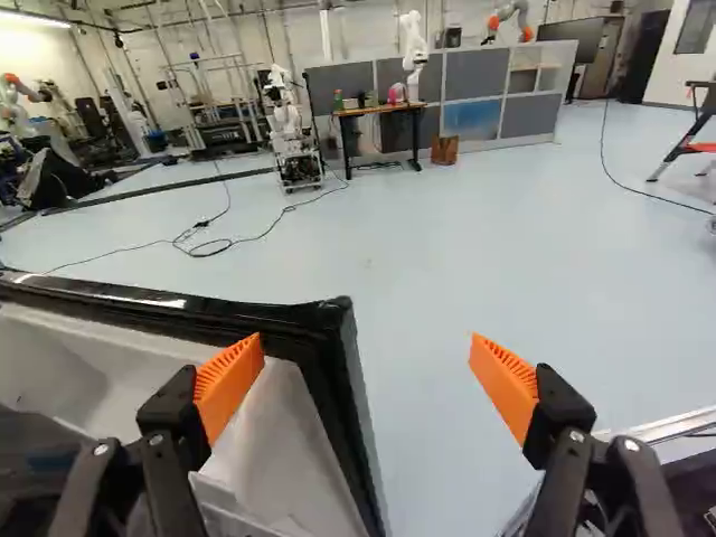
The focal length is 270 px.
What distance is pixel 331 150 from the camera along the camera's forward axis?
11.871ft

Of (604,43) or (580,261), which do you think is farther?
(604,43)

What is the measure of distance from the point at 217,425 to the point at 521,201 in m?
2.708

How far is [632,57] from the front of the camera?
6075 millimetres

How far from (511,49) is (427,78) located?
1.079m

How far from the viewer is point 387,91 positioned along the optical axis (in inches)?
127.45

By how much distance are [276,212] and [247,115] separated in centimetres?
408.8

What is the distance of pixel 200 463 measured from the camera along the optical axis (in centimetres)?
11.6

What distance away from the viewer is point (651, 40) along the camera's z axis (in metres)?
5.629

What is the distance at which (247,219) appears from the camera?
2551 millimetres

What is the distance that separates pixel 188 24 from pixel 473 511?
8895 mm

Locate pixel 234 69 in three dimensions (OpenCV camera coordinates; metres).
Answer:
(-2.978, -4.615, 5.844)

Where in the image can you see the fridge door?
(322, 321)

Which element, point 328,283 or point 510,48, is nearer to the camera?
point 328,283

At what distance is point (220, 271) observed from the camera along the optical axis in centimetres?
181.8

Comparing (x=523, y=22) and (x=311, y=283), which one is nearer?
(x=311, y=283)

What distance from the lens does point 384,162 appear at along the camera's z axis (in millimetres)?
3782

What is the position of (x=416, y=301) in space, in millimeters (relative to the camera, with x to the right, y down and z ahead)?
(248, 120, 1391)
